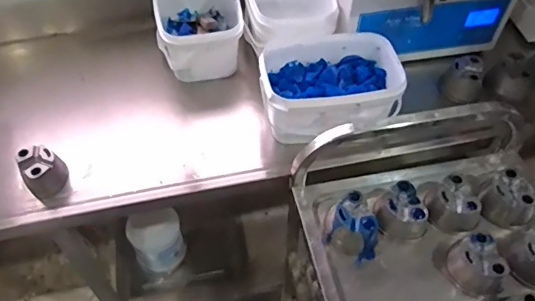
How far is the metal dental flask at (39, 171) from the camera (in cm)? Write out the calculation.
Endpoints: (19, 149), (64, 194)
Actual size ≈ 12.9 cm
Apparent size = sqrt((64 - 19)^2 + (194 - 149)^2) = 64 px
Focal length ≈ 490 px
Distance from the camera = focal length * actual size / apparent size = 490 * 12.9 / 64 = 98.8 cm
